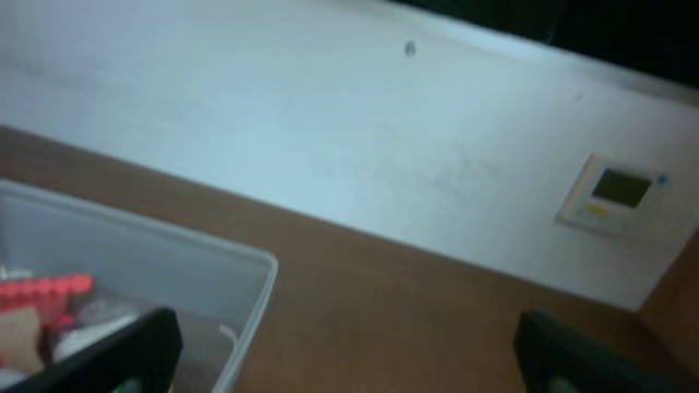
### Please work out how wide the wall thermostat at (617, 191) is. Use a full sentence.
To fit around the wall thermostat at (617, 191), the fingers should spread 140 mm.

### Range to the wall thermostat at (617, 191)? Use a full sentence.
Along the camera's viewing axis, the wall thermostat at (617, 191) is 584 mm out.

